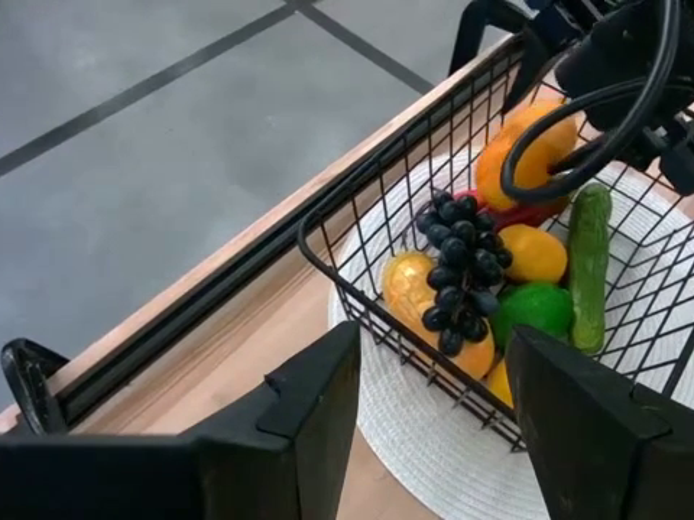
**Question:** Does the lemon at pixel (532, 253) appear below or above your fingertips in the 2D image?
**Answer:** above

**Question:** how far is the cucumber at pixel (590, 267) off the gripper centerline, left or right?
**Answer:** right: 14.5 centimetres

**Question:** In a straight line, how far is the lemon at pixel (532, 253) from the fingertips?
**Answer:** 27.9 centimetres

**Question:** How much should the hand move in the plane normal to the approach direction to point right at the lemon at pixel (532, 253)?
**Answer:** right: 9.4 centimetres and down: 6.3 centimetres

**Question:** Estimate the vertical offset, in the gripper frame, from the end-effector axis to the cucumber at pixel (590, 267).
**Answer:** down: 7.8 centimetres

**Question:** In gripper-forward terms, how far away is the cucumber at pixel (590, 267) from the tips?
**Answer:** 26.1 centimetres

